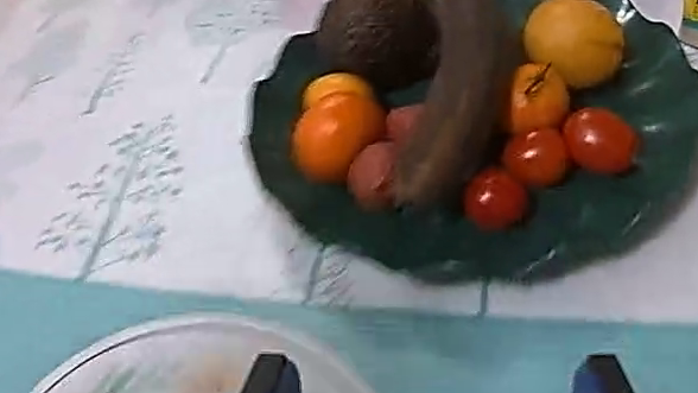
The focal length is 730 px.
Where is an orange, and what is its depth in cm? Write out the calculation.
Pixel: (329, 134)
Edges: (301, 172), (367, 97)
Size in pixels = √((367 - 301)² + (172 - 97)²) = 100 px
Physical size ≈ 4.9 cm
Distance = focal length × physical size / size in pixels = 730 × 4.9 / 100 = 35.8 cm
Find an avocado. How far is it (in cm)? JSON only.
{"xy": [375, 32], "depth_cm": 38.8}
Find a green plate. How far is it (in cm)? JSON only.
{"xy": [587, 220], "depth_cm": 32.4}
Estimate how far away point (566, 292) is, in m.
0.314
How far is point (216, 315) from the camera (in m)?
0.325
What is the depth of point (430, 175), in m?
0.318
